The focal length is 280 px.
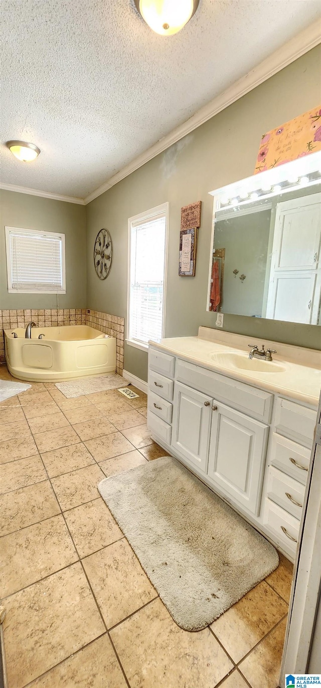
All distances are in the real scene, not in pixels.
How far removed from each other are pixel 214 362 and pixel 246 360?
293 mm

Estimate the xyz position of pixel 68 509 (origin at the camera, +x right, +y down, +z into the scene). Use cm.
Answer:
(-54, 97, 164)

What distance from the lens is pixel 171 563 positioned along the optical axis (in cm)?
132

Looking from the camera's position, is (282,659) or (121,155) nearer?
(282,659)

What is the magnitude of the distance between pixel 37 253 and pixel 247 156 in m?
3.64

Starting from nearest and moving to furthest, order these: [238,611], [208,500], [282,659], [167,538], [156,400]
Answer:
[282,659], [238,611], [167,538], [208,500], [156,400]

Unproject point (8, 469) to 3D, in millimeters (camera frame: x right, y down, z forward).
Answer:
(-1058, 876, 1950)

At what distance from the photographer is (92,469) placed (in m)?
1.99

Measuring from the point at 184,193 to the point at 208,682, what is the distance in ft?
9.69

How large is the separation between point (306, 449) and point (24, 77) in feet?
9.44

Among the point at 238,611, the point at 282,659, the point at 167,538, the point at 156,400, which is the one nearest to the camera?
the point at 282,659

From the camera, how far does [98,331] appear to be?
14.8 feet

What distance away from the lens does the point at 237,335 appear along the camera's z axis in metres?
2.06

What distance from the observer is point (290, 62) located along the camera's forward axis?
1650 millimetres

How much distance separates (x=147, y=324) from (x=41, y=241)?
255 centimetres

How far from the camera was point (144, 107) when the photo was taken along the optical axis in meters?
2.23

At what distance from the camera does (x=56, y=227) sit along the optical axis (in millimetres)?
4574

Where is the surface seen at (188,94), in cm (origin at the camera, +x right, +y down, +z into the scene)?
(21, -184, 206)

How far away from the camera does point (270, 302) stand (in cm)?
182

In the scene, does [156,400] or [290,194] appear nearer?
[290,194]

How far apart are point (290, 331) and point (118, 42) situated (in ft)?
6.54

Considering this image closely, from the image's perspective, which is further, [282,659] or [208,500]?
[208,500]

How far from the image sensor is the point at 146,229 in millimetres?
3199
